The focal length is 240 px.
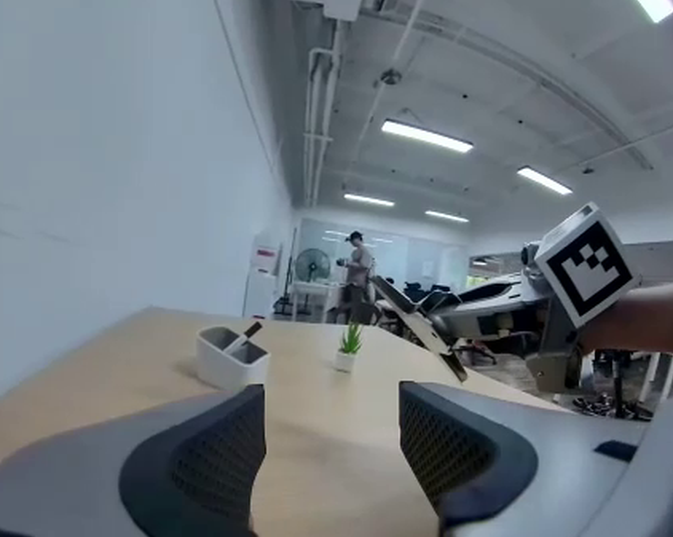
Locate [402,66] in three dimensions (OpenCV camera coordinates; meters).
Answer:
(0.850, -2.581, 2.466)

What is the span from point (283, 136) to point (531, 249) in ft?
12.208

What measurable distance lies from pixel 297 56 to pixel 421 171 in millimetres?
3835

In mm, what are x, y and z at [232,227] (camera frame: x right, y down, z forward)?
(-831, -329, 1810)

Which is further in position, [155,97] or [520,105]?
[520,105]

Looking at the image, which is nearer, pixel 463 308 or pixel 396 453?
pixel 463 308

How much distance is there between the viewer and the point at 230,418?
0.068 meters

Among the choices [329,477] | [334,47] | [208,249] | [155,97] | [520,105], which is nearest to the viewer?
[329,477]

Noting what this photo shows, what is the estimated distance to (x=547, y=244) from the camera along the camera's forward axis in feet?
0.493

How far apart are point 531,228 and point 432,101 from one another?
11.637ft

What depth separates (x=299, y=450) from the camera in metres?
0.273

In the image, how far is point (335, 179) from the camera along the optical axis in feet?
17.073

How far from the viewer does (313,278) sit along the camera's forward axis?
196.76 inches

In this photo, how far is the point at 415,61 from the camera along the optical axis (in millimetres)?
2342

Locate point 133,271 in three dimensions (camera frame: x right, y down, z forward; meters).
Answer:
(-0.731, 0.014, 0.715)

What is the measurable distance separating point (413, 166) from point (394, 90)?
2373mm

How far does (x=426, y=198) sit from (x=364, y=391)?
5.483m

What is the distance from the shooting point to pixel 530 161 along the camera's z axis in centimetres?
379.8

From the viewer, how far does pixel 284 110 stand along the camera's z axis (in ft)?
9.667

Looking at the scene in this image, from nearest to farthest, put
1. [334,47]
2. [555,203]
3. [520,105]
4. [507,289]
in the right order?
[507,289]
[334,47]
[520,105]
[555,203]

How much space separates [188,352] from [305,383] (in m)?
0.289

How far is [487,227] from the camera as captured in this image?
16.811 feet

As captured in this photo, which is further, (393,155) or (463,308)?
(393,155)
